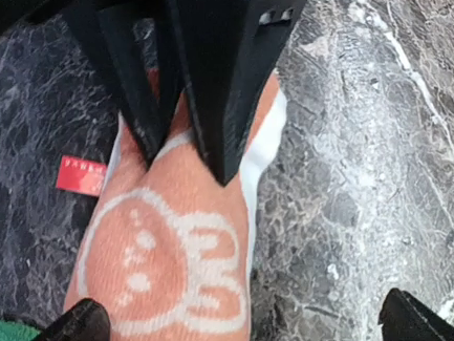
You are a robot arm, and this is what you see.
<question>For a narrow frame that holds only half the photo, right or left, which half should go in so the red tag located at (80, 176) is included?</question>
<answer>left</answer>
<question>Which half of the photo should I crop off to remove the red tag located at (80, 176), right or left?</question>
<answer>left</answer>
